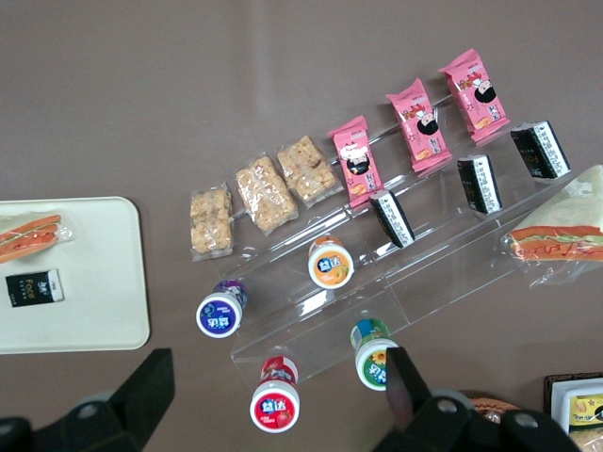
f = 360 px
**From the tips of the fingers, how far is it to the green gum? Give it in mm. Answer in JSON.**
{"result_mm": 273}

